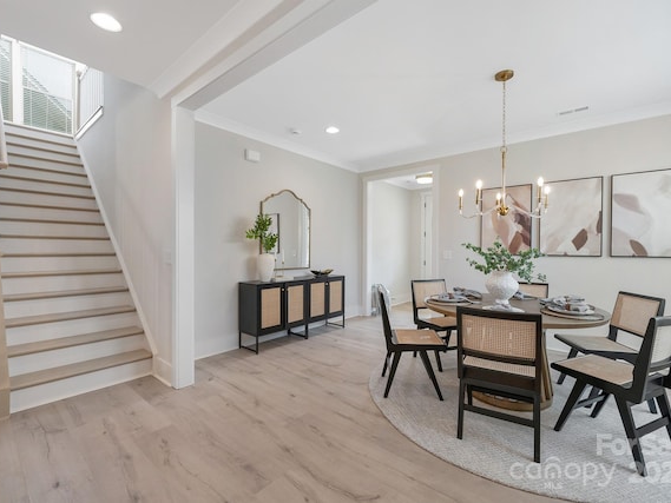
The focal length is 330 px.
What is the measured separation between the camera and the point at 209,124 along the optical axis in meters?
3.71

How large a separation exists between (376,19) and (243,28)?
84 centimetres

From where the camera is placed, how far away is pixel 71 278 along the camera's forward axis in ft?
11.5

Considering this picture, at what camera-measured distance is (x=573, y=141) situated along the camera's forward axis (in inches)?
146

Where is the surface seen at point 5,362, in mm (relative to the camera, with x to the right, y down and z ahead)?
(-2296, 772, 2302)

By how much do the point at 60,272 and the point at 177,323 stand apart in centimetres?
169

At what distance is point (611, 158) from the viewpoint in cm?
349

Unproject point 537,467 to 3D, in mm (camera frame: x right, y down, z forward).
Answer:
(1114, 1193, 1778)

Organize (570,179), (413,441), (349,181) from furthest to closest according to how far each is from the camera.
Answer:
(349,181)
(570,179)
(413,441)

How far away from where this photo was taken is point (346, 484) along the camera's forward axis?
1.67 metres

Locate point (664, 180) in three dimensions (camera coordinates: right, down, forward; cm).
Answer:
(331, -71, 322)

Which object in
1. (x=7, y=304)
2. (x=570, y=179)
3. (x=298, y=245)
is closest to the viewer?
(x=7, y=304)

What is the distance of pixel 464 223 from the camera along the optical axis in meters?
4.49

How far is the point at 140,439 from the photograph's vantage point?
81.0 inches

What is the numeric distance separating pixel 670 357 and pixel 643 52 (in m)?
2.19

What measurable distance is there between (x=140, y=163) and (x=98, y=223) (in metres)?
1.46

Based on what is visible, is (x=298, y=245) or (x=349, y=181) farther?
(x=349, y=181)

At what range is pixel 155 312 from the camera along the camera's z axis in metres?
3.15

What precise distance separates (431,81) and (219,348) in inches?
138

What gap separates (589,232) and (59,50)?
16.9 ft

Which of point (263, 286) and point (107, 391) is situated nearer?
point (107, 391)

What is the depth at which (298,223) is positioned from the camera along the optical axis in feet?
15.4

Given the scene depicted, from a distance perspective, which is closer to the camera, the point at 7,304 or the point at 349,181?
the point at 7,304
